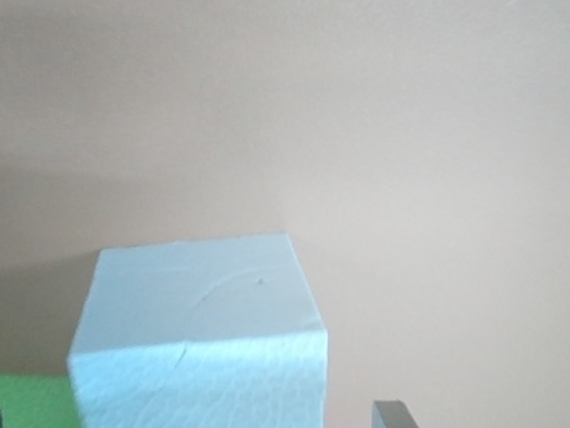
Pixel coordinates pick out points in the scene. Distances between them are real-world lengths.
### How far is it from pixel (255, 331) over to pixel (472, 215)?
approx. 10 cm

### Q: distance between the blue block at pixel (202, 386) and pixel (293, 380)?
approx. 2 cm

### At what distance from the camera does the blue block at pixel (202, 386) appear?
approx. 14 cm

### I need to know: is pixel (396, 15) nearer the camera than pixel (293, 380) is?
no

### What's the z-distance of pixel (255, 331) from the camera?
approx. 14 cm

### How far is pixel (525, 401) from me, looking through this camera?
approx. 24 cm

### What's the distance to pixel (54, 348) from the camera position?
approx. 20 cm

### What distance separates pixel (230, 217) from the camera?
approx. 20 cm

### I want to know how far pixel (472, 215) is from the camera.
approx. 21 cm

